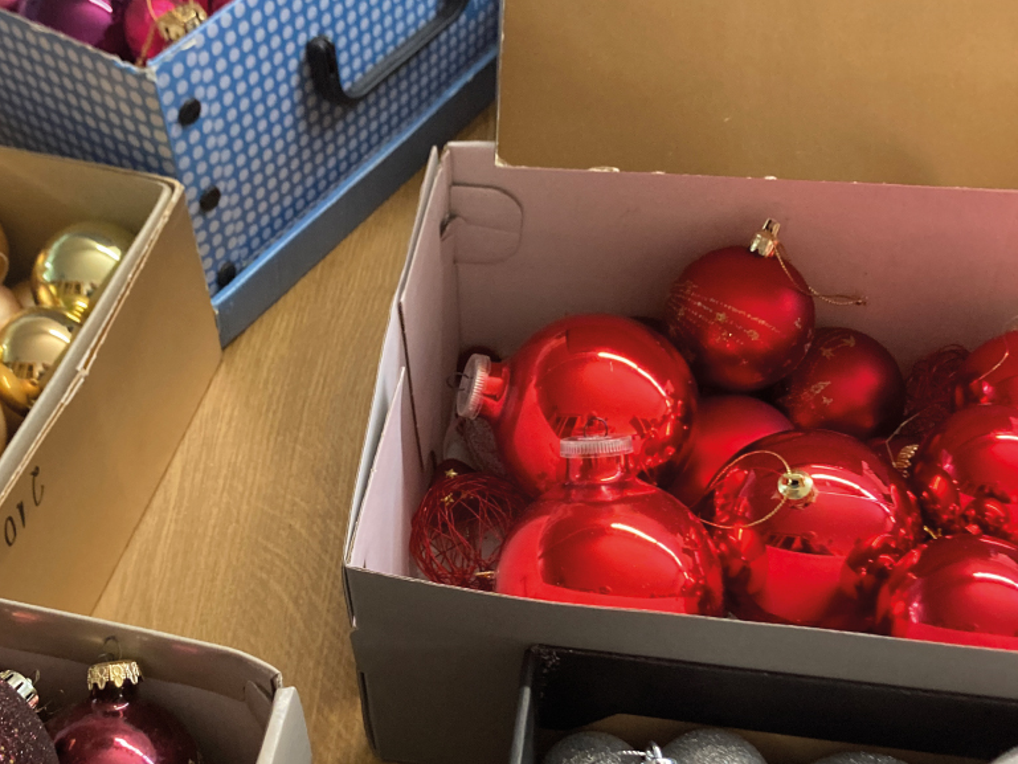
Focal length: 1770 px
(1) Any idea how wide the red shiny bauble at (581, 395) is? Use a full sentence.
Solution: Measured across, the red shiny bauble at (581, 395) comes to 9.1 cm.
